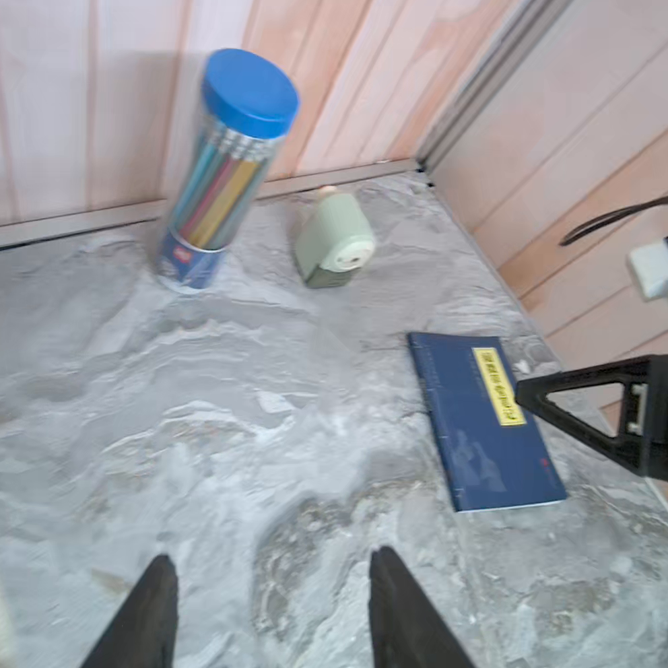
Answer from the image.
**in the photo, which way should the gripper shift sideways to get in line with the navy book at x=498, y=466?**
Right.

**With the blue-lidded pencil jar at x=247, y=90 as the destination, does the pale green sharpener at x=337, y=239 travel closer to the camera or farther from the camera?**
Closer.

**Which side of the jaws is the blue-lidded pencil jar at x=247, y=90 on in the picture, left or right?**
Left.

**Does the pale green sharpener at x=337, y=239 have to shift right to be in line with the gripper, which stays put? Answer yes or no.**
No.

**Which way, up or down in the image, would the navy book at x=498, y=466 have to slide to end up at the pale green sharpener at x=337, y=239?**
Up.

